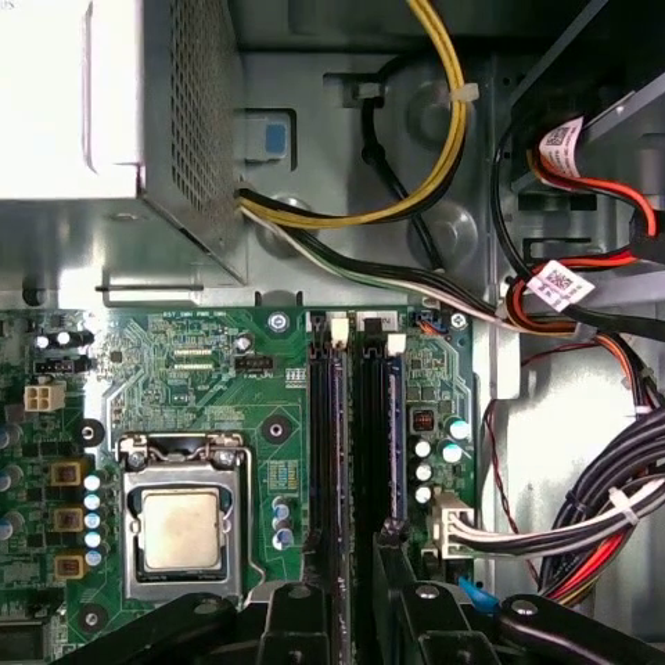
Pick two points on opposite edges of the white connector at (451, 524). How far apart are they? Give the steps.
Real span ≈ 2.3 cm
Edges: (451, 493), (451, 559)
Span in pixels = 559 − 493 = 66 px
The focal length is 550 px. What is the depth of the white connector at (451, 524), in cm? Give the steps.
Depth = focal length × real span / span in pixels = 550 × 2.3 / 66 = 19.2 cm
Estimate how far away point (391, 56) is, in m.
0.231
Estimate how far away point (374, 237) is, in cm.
23.2
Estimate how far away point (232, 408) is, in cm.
22.1
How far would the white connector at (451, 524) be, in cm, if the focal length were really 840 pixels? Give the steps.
Depth = focal length × real span / span in pixels = 840 × 2.3 / 66 = 29.3 cm
